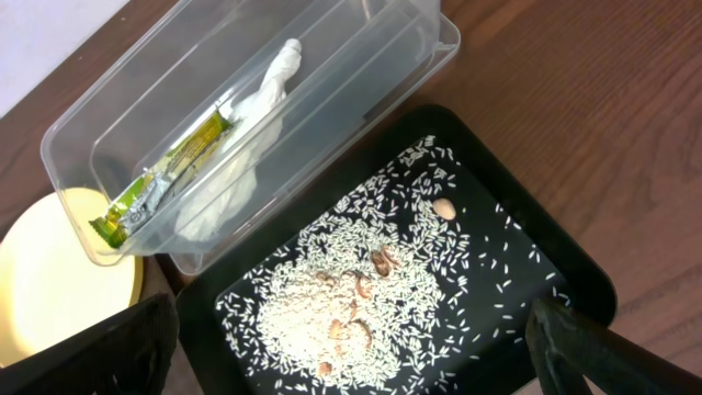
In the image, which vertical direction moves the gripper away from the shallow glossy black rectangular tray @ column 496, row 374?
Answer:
up
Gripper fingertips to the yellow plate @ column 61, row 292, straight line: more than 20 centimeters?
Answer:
yep
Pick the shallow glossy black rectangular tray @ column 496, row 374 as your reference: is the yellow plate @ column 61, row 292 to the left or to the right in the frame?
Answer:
left
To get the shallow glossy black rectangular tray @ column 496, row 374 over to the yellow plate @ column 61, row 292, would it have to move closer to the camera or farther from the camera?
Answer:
farther
